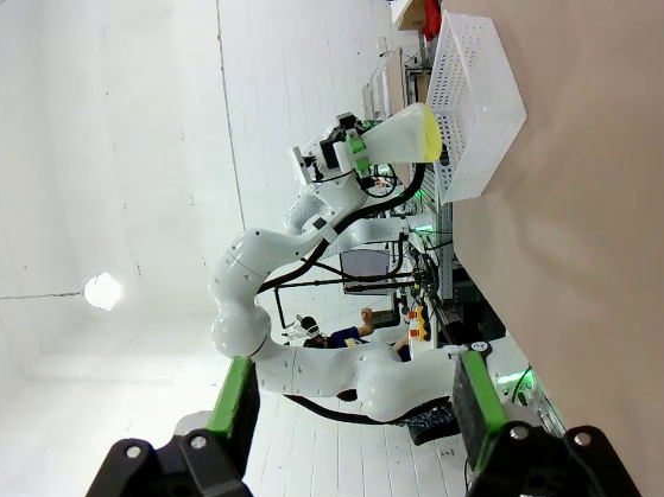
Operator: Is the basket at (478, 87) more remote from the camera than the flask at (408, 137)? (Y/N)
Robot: N
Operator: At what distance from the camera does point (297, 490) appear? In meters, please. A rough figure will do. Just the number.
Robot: 2.61
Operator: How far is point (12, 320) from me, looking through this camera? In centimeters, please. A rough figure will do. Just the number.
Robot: 343
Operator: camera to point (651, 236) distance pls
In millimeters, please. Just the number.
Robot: 283
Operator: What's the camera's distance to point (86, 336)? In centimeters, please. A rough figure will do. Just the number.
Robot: 417
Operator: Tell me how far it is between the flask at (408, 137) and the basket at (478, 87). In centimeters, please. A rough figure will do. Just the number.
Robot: 16
